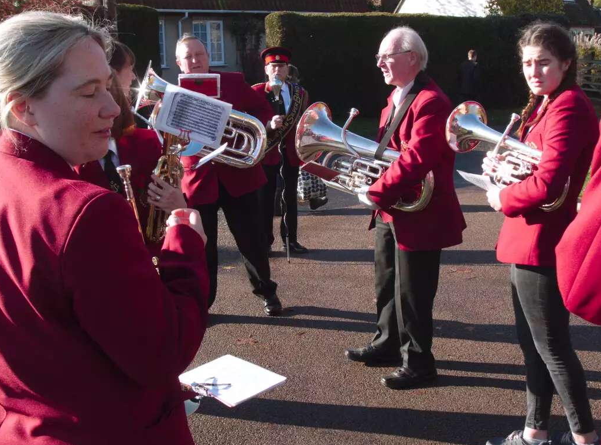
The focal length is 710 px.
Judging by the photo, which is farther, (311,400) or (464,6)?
(464,6)

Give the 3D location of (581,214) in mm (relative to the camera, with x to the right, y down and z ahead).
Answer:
(656, -20, 1622)

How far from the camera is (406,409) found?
3.90m

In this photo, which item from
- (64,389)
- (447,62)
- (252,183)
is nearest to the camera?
(64,389)

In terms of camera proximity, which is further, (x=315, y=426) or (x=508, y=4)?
(x=508, y=4)

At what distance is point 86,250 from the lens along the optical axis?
1.45 metres

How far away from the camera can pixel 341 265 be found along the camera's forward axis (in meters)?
6.63

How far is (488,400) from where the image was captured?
398cm

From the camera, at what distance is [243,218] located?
204 inches

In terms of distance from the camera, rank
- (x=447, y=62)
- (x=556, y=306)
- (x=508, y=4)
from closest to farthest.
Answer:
(x=556, y=306)
(x=447, y=62)
(x=508, y=4)

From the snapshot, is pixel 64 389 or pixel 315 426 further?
pixel 315 426

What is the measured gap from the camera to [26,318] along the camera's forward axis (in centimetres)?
152

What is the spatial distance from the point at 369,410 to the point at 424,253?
92 cm

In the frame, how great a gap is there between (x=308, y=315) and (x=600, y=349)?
2.09 metres

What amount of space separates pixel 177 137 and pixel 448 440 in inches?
79.3

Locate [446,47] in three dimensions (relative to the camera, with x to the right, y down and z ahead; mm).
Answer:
(4123, -4930, 19967)

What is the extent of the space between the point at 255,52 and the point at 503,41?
23.5 ft

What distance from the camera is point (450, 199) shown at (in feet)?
13.1

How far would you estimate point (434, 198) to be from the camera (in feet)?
12.9

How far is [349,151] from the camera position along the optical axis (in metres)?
4.40

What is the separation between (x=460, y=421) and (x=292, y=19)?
1463cm

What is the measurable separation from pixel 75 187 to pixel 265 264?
391 centimetres

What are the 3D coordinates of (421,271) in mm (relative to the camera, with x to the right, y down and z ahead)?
(681, 279, 3980)
